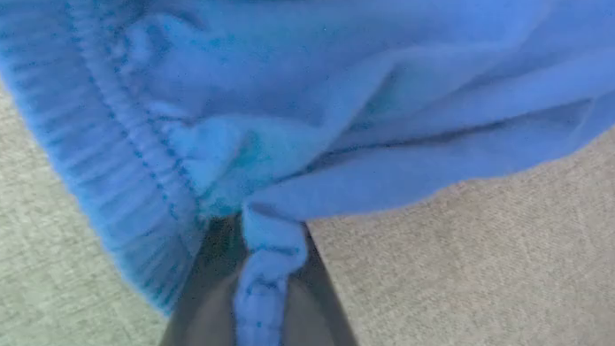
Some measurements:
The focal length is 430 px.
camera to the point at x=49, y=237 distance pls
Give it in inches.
4.0 in.

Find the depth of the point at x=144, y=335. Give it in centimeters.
10.8 cm.

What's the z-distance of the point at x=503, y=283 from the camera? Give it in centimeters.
13.8 cm.

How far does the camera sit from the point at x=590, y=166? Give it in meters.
0.152 m.

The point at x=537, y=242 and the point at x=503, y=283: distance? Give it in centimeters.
1.8 cm.

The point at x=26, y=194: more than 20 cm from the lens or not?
No.

